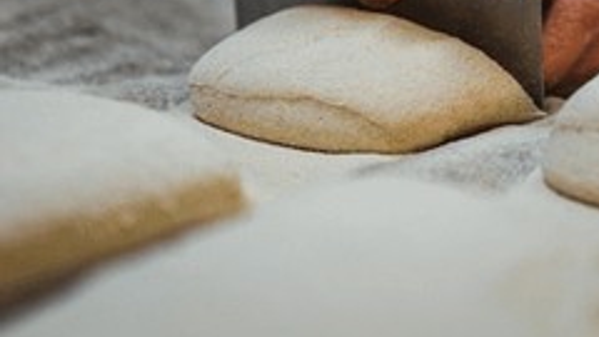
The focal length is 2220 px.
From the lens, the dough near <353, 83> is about 93.4 cm away.
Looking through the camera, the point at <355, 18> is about 97.6 cm away.
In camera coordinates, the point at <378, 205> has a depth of 76.6 cm.
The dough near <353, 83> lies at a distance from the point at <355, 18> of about 4.9 cm.
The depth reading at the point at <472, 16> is 96.7 cm.
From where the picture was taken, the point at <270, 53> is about 96.2 cm away.
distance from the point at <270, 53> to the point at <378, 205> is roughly 20.6 cm
